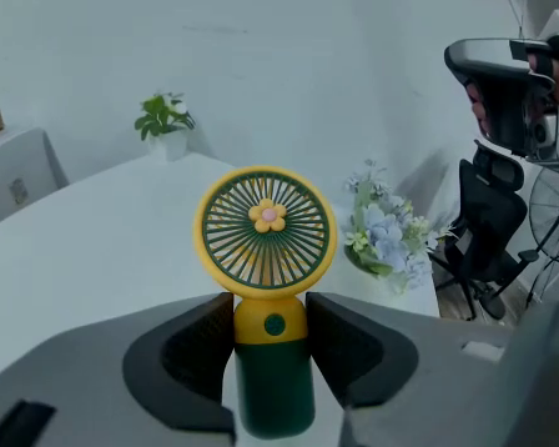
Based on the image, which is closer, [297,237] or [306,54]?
[297,237]

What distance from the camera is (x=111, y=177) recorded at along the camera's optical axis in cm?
29.6

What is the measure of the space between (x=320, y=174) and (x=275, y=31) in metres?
0.498

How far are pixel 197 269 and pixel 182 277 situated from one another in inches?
0.78

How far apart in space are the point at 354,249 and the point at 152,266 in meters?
0.249

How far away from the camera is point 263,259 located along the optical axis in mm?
104

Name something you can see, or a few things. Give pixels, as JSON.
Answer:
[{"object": "dark green handle", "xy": [272, 382]}]

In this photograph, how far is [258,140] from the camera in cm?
54.5

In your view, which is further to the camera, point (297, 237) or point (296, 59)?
point (296, 59)

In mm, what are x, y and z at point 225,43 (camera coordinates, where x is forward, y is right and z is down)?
(333, -135, -450)

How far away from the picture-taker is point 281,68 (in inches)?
16.32

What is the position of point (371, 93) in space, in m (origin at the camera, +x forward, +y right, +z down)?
(0.523, 0.327, -0.442)

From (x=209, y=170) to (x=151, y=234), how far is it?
0.204 metres

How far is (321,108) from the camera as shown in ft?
1.723

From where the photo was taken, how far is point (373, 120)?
1.959 feet

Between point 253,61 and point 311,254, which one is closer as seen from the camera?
point 311,254

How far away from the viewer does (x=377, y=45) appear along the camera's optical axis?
414mm

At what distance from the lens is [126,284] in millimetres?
168
